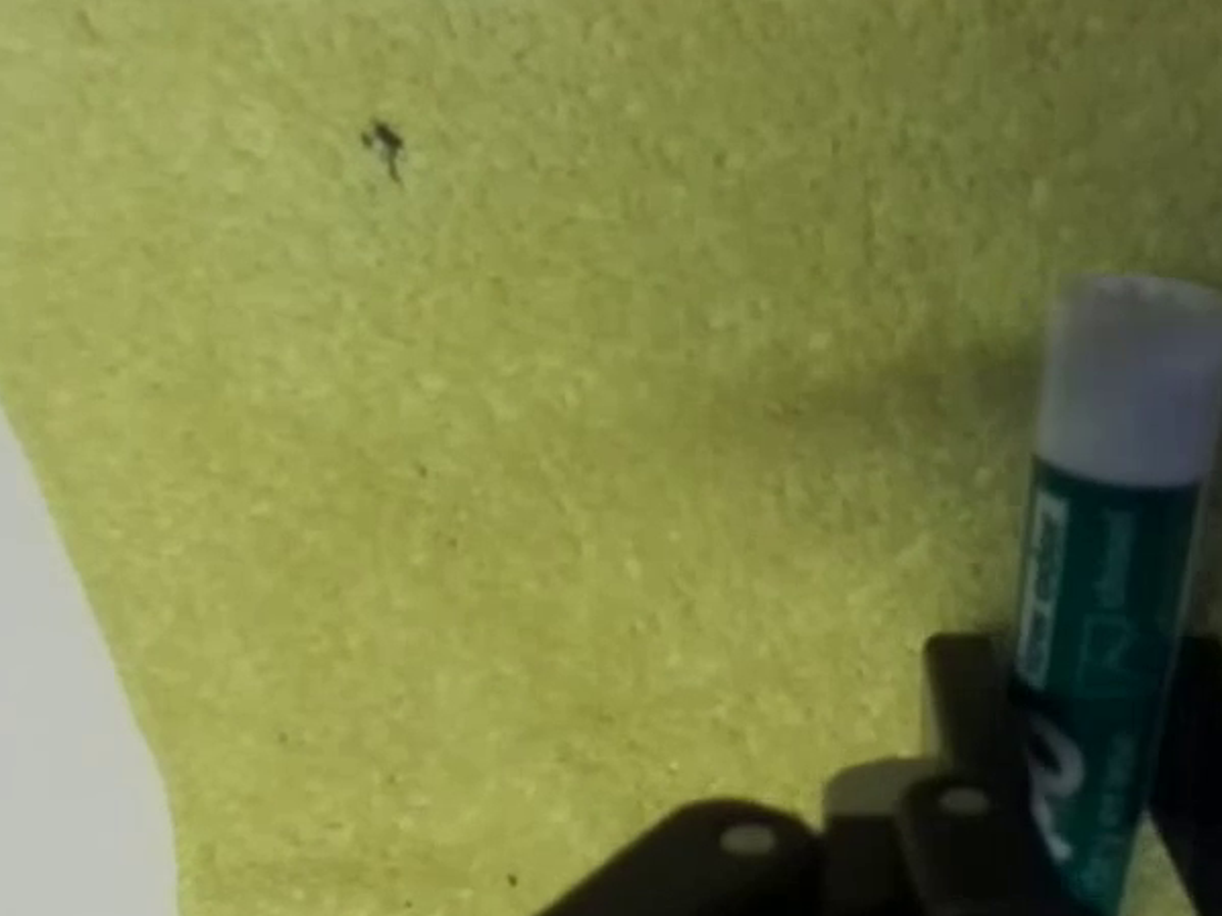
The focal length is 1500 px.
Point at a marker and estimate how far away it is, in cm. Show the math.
Position in the image: (1127, 564)
Edge pixels: (1020, 584), (1187, 609)
Apparent size = sqrt((1187 - 1020)^2 + (609 - 584)^2) = 169 px
Physical size ≈ 1.8 cm
Depth = focal length * physical size / apparent size = 1500 * 1.8 / 169 = 16.0 cm
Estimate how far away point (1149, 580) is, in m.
0.154
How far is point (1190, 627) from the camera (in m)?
0.173
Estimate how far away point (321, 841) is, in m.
0.229
